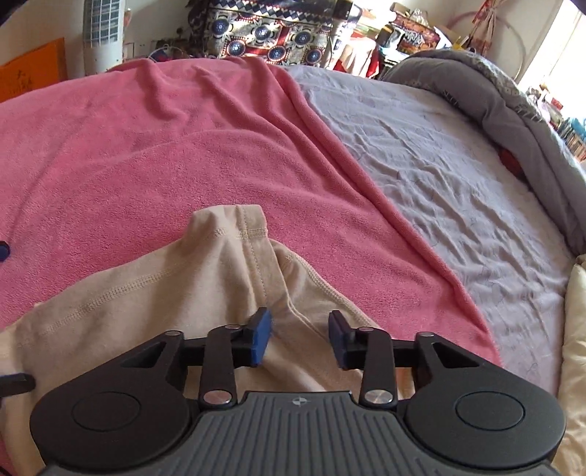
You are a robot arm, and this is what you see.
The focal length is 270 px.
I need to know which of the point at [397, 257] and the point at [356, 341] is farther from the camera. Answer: The point at [397, 257] is farther.
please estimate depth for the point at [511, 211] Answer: That's 374 millimetres.
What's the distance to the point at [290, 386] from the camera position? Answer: I'd estimate 125 millimetres.
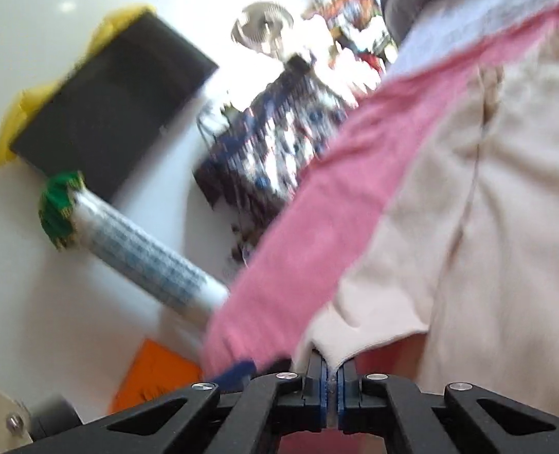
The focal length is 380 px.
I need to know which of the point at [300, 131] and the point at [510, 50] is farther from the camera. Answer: The point at [300, 131] is farther.
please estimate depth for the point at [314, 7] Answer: That's 2069 millimetres.
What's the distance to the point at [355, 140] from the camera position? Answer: I'd estimate 598 millimetres.
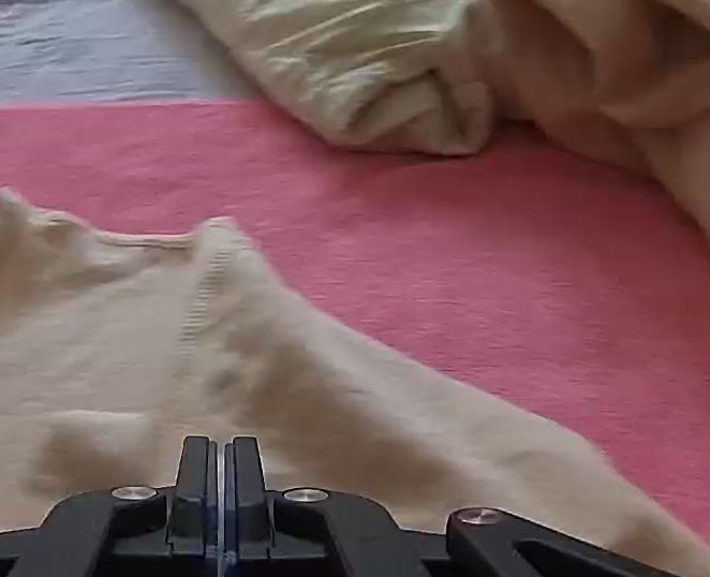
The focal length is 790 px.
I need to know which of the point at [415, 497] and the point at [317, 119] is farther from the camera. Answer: The point at [317, 119] is farther.
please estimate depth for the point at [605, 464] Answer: That's 191 millimetres.
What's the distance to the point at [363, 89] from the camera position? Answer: I'd estimate 312 millimetres.
